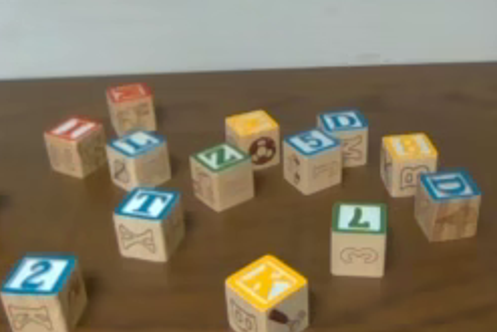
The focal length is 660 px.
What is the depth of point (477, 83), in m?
0.590
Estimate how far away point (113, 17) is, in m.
0.587
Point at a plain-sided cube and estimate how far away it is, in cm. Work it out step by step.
Position in the image: (264, 288)
Edges: (232, 326), (304, 278)
Size in the image = sqrt((304 - 232)^2 + (326 - 278)^2) = 87 px
Actual size ≈ 4.4 cm
Distance = focal length * actual size / size in the image = 660 * 4.4 / 87 = 33.4 cm
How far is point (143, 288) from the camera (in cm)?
36.0
